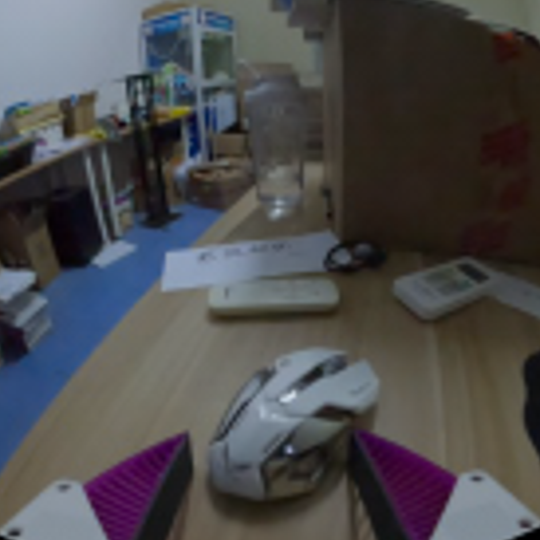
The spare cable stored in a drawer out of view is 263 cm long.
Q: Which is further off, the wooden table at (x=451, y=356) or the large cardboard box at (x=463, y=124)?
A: Checking the wooden table at (x=451, y=356) against the large cardboard box at (x=463, y=124), the farther from the camera turns out to be the large cardboard box.
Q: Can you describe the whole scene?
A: A light wooden table holds a mouse, a pale remote-like object, a small white device with a screen, a strip of paper and a clear bottle, with a big cardboard box at the right. Behind it is a room with a blue floor, a desk piled with things and a shelving unit. The tips of a gripper reach in from the bottom edge.
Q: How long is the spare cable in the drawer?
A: 263 cm
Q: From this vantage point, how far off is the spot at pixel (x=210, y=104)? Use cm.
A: The estimated depth of the spot at pixel (x=210, y=104) from the camera is 306.9 cm.
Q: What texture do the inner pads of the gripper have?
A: Ridged, with parallel lines
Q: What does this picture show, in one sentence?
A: A gripper with purple ridged pads is positioned around a white computer mouse on a wooden table, with other items and a cluttered room behind it.
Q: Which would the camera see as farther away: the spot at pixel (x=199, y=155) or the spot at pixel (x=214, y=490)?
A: Comparing the spot at pixel (x=214, y=490) and the spot at pixel (x=199, y=155), the more distant object is the spot at pixel (x=199, y=155).
